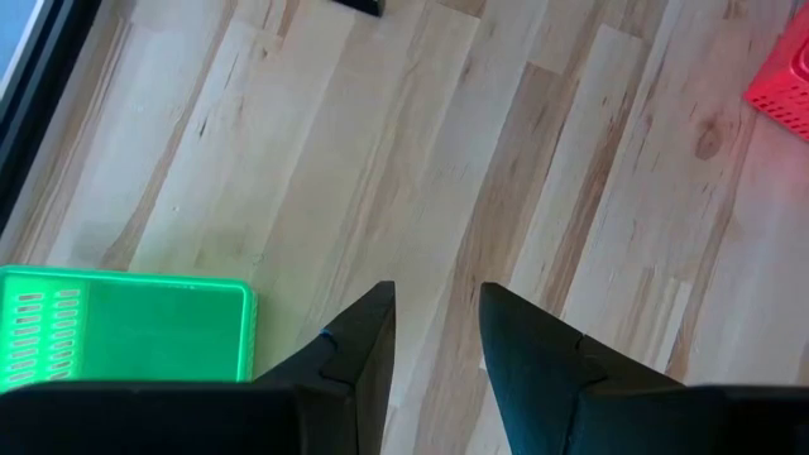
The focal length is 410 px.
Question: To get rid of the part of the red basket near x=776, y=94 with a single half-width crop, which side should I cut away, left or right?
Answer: right

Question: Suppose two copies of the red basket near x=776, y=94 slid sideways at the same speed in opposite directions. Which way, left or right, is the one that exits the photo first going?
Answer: right

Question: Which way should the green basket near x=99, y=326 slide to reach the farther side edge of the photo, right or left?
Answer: right

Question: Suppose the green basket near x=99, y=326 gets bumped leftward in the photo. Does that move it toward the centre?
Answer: no

